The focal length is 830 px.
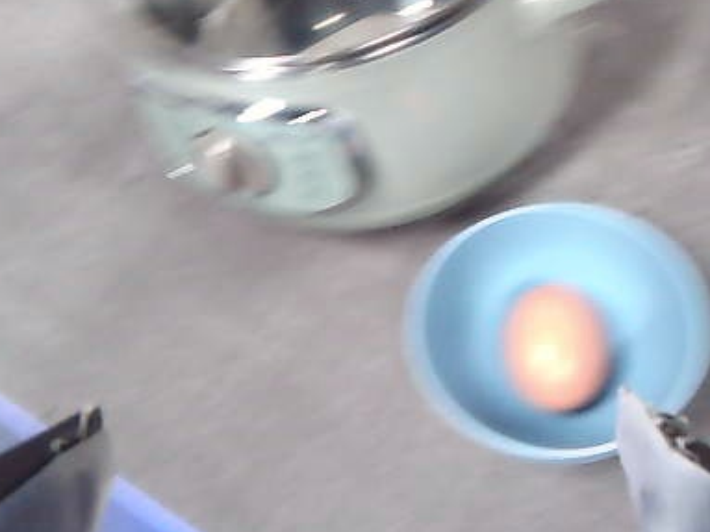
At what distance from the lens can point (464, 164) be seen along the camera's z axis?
1.334 feet

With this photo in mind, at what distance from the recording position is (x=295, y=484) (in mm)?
394

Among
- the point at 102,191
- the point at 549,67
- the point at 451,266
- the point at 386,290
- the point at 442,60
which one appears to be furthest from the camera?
the point at 102,191

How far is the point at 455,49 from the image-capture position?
35.2cm

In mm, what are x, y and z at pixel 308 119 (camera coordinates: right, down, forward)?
(-20, -64, 363)

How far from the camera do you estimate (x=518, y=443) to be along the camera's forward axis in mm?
323

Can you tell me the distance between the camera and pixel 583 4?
0.361m

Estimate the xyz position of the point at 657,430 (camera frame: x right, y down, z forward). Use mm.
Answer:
(43, 24, 120)

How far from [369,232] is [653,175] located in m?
0.154

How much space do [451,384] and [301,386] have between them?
0.090m

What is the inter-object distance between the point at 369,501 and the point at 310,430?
0.047m

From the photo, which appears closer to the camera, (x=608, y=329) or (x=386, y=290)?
(x=608, y=329)

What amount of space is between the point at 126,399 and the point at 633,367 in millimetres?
254

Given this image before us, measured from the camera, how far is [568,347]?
0.358 meters

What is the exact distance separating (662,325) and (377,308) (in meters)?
0.142

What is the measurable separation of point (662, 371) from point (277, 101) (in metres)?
0.203

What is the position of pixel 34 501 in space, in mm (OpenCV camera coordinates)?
(-40, 29, 105)

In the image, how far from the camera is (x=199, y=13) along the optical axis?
47.8 cm

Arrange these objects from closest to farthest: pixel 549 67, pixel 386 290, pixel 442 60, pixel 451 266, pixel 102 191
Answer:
pixel 442 60 → pixel 451 266 → pixel 549 67 → pixel 386 290 → pixel 102 191

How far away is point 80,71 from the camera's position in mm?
589

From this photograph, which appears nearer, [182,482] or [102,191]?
[182,482]

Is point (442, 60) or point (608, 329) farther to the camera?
point (608, 329)

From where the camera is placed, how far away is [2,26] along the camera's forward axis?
0.638 m
